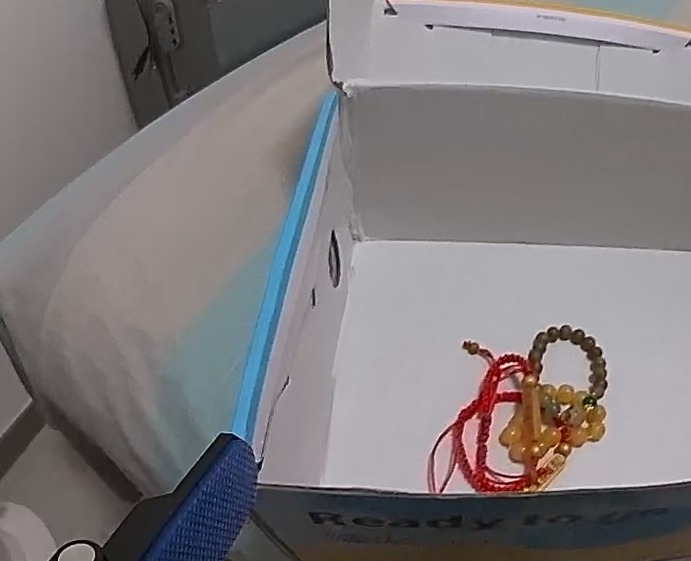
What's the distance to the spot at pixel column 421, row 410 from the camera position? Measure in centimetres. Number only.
30.1
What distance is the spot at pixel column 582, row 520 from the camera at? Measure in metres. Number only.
0.170
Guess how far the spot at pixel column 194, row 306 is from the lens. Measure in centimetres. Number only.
36.7
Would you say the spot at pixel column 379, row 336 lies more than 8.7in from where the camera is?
Yep
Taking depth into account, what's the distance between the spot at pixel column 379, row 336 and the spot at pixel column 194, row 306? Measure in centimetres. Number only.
12.6
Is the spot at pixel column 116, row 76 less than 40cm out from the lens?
Nope
